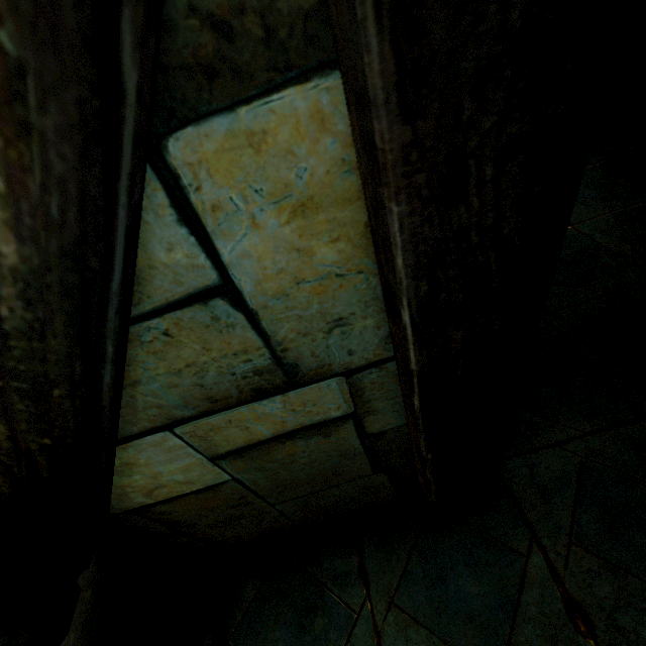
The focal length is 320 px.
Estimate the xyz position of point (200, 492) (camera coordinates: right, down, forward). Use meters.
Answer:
(-0.49, 0.68, 1.30)

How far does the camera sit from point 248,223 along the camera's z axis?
1.94 ft

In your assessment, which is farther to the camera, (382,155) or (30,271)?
(30,271)

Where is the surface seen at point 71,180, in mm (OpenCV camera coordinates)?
(-366, -208, 470)

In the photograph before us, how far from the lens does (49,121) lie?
0.42m

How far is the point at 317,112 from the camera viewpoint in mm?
495

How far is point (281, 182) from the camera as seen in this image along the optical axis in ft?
1.82

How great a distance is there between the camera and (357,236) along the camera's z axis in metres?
0.65

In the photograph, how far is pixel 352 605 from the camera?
5.23 feet

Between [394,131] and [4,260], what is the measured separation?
65 centimetres

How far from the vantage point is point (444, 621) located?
1472 mm

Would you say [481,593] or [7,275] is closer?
[7,275]

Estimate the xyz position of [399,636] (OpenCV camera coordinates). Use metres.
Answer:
(0.35, 1.43, 1.48)

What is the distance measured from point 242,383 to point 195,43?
71 cm

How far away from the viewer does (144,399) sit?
0.86 metres

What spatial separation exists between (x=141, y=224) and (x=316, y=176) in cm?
31

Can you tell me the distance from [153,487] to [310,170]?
48.9 inches

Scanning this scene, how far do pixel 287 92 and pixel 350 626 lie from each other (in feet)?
6.87

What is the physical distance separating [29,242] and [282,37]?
0.49m

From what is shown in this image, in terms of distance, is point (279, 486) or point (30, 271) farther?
point (279, 486)

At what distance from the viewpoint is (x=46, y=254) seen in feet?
1.75

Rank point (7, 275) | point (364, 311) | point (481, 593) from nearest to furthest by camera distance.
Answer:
point (7, 275) < point (364, 311) < point (481, 593)

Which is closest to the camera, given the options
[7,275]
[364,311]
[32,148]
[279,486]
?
[32,148]
